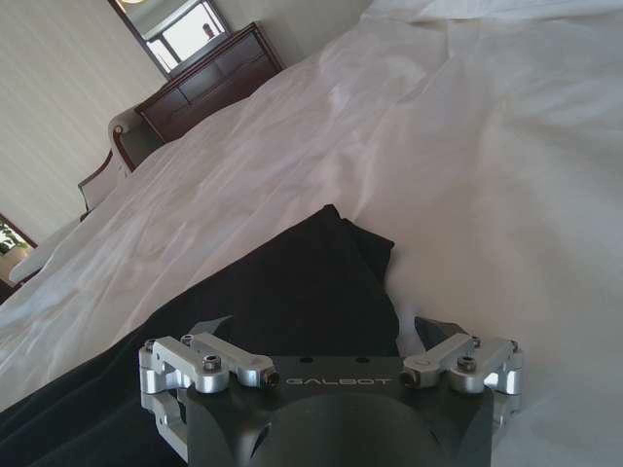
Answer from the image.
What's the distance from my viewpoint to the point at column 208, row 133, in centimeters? Maybe 117.5 centimeters.
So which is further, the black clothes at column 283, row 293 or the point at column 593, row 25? The point at column 593, row 25, it's more distant.
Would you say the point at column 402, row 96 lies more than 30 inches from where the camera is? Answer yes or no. No.
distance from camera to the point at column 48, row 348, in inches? I'd estimate 19.1 inches.
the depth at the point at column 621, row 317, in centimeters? The depth is 15.3 centimeters.
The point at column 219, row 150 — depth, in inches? It's 34.0 inches away.
